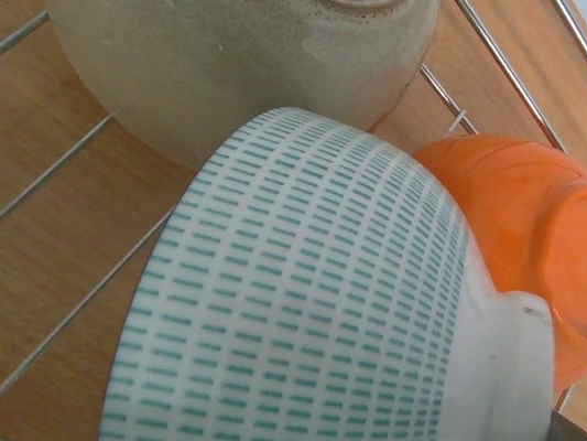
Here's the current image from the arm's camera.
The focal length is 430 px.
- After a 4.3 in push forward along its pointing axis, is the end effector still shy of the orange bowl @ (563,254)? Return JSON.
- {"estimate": false}
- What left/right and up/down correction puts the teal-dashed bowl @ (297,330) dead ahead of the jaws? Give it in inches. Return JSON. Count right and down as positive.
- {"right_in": -0.3, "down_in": -1.4}
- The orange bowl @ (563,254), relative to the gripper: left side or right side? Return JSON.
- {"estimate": "right"}
